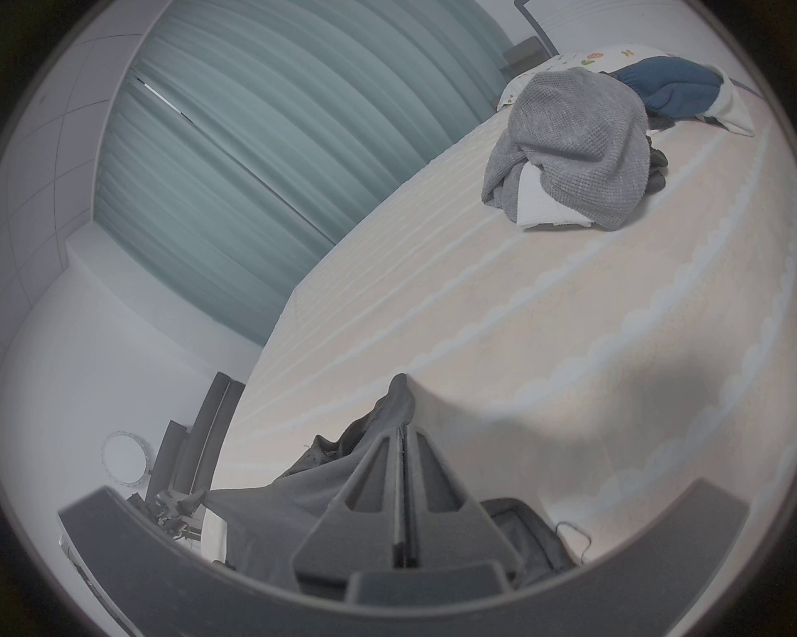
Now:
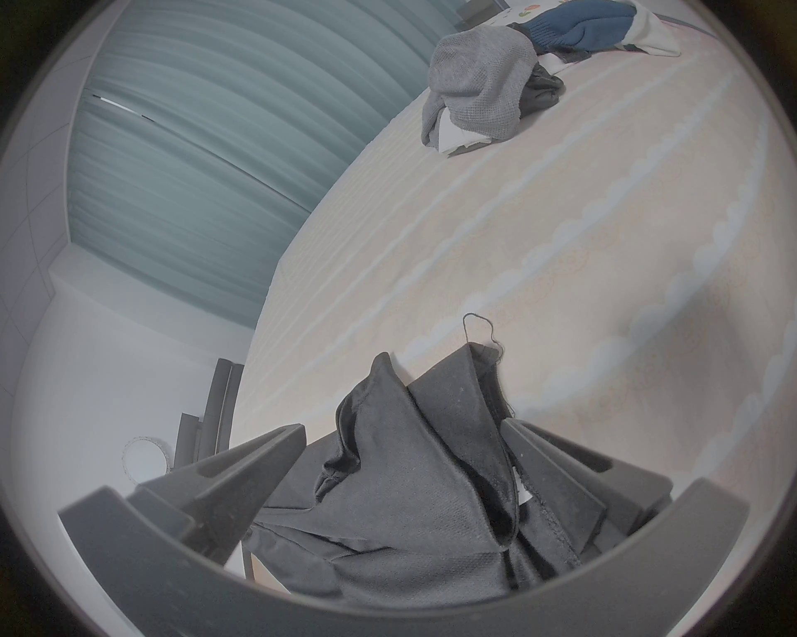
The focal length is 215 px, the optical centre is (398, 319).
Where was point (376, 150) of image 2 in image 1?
[414, 193]
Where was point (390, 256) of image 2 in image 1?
[442, 367]
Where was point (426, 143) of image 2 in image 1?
[487, 201]
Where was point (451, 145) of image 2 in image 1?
[536, 219]
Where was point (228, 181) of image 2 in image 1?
[256, 198]
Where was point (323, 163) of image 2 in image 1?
[355, 196]
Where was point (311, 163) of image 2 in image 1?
[342, 194]
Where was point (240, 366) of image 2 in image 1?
[240, 384]
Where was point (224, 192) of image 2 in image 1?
[251, 208]
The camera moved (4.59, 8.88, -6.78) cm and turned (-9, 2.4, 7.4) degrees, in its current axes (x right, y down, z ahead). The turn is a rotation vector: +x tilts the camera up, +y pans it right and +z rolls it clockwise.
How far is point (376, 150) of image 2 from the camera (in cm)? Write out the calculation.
Same point in image 1: (414, 193)
Lens distortion: too large to triangulate
Estimated depth ≈ 66.0 cm
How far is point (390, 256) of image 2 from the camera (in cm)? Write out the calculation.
Same point in image 1: (442, 367)
Lens distortion: small
Without the rotation = (442, 367) rotated by (9, -2.4, -7.4) degrees = (435, 327)
Shift in y = 327 − 256 = 71 px
Pixels from centre = 327 − 319 = 8 px
Depth = (focal length × move down − pixels from centre × move ahead) / shift = (215 × 8.88 − 8 × (-6.78)) / 71 = (1909.2 − (-54.24)) / 71 = 1963.44 / 71 = 27.7 cm
